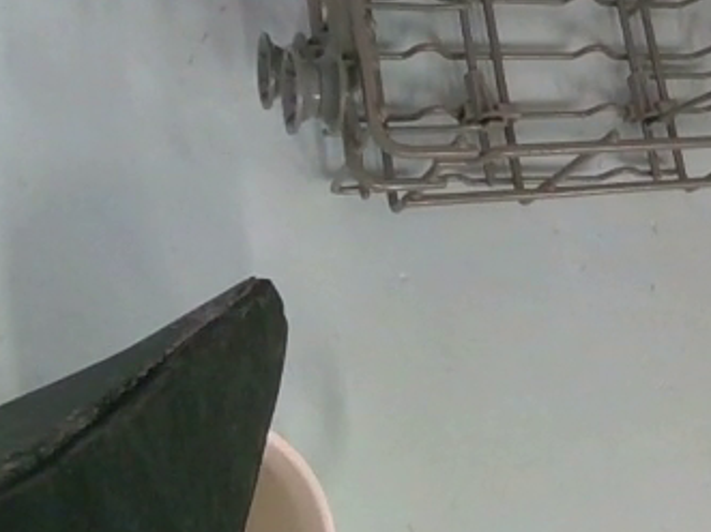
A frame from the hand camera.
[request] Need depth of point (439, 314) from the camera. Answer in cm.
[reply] 39.2 centimetres.
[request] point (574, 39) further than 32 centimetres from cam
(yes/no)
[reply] Yes.
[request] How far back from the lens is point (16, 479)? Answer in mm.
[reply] 84 millimetres.
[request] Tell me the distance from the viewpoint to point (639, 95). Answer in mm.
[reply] 426 millimetres.
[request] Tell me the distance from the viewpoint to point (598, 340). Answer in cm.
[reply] 40.3 centimetres.
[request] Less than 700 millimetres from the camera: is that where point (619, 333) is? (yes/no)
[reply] Yes.
